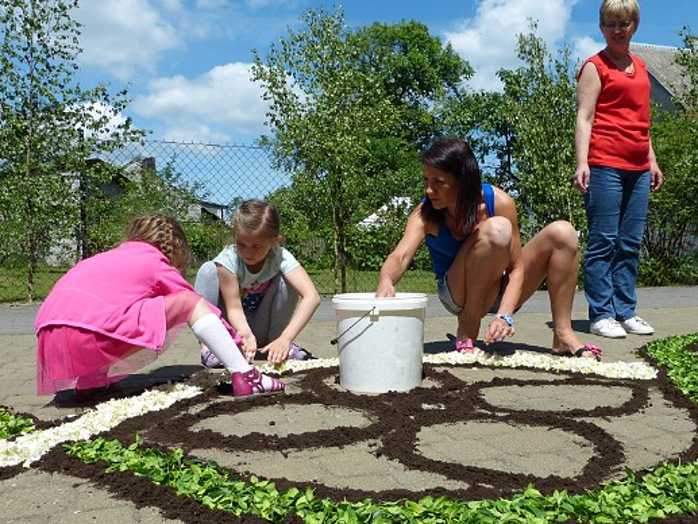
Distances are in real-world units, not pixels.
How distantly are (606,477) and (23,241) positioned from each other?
8316mm

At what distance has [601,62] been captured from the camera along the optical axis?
5.10 metres

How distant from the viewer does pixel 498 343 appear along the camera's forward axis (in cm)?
487

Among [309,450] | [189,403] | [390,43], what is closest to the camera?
[309,450]

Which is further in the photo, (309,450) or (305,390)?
(305,390)

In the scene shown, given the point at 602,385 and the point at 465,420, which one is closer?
the point at 465,420

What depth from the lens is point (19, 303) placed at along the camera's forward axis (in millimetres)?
8963

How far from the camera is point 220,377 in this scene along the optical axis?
12.1 ft

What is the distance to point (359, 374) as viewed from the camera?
338cm

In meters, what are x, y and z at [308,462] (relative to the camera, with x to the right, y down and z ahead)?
(-0.13, 0.63, 2.35)

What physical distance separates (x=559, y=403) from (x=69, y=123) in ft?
25.3

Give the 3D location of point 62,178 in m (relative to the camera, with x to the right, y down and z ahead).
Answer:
(-3.44, -1.00, 8.95)

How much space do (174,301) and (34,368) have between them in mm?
1601

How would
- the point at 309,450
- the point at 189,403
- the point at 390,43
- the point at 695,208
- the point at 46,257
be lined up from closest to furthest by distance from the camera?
the point at 309,450
the point at 189,403
the point at 46,257
the point at 695,208
the point at 390,43

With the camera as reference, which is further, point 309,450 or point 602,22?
point 602,22

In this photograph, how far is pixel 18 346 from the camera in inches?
212

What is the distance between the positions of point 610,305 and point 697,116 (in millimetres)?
9615

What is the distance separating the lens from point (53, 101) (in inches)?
356

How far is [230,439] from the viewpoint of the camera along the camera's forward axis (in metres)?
2.61

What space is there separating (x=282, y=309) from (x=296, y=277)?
0.31m

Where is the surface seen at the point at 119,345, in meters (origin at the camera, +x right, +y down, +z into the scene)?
(-0.98, 0.36, 3.20)

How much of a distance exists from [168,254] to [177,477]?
156 cm

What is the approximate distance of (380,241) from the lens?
10.6m
